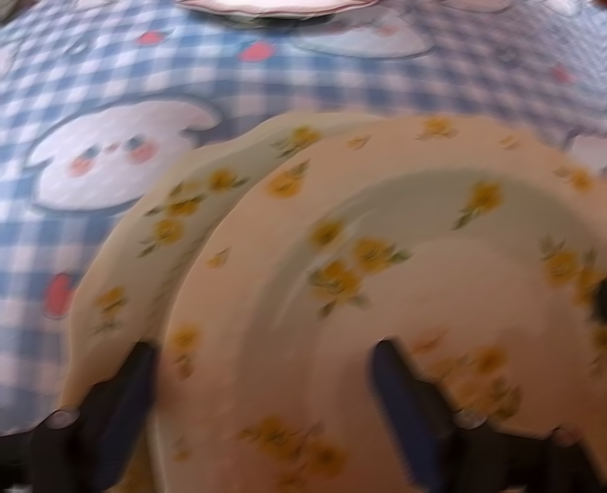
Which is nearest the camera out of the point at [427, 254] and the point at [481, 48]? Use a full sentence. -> Of the point at [427, 254] and the point at [481, 48], the camera is closer to the point at [427, 254].
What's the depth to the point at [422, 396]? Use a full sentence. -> Along the camera's viewing axis, the point at [422, 396] is 3 inches out.
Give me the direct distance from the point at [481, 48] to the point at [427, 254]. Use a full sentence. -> The distance of the point at [481, 48] from the point at [427, 254] is about 8 inches.
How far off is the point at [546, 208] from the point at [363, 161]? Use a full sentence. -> Taking depth into account, the point at [363, 161] and the point at [546, 208] are 3 inches apart.
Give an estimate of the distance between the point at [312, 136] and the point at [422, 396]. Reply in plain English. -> Straight-line distance, the point at [312, 136] to the point at [422, 396]: 4 inches.
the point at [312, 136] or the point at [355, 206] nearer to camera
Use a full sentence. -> Comparing the point at [312, 136] with the point at [355, 206], the nearer to the camera is the point at [355, 206].
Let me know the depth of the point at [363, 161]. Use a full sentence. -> Looking through the camera, the point at [363, 161] is about 5 inches away.
